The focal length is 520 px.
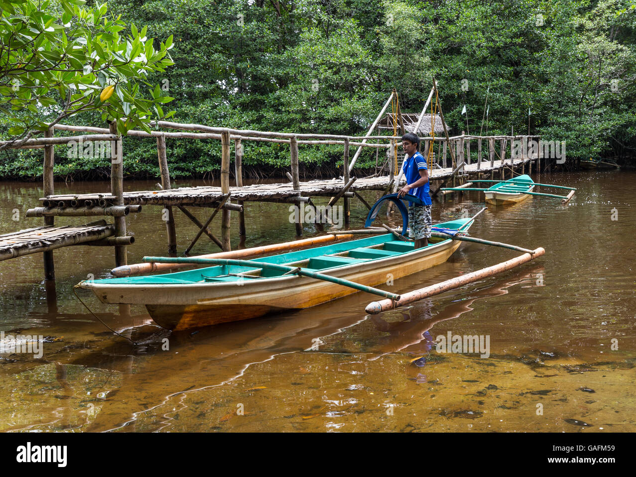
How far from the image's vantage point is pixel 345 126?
810 inches

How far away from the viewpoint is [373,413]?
3.10 metres

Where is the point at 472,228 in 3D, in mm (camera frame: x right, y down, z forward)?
(3060, -202, 10310)

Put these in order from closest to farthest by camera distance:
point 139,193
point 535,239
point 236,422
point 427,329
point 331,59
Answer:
1. point 236,422
2. point 427,329
3. point 139,193
4. point 535,239
5. point 331,59

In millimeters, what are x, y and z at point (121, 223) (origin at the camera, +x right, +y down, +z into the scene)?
(-2195, -164, 5799)

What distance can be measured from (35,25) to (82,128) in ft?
14.5

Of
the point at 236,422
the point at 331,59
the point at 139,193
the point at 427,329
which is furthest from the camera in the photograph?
the point at 331,59

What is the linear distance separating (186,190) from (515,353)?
17.5 feet

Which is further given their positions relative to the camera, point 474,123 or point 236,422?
point 474,123

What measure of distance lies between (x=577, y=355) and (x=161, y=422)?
3.01m

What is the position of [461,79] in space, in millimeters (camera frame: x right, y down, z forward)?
(6112, -6784, 22246)

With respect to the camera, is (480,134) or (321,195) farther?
(480,134)

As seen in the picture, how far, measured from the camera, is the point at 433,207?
544 inches

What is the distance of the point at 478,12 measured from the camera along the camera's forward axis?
21013 millimetres

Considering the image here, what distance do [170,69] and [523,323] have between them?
20643 millimetres

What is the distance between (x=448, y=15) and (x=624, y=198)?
1181cm

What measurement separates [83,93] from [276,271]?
2.69 m

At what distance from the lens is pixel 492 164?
1753 cm

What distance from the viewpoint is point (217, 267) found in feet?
17.0

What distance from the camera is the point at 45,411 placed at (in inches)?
126

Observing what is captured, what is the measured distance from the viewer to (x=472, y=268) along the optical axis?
7.06m

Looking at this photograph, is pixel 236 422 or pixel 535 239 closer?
pixel 236 422

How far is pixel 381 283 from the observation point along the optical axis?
5.99 metres
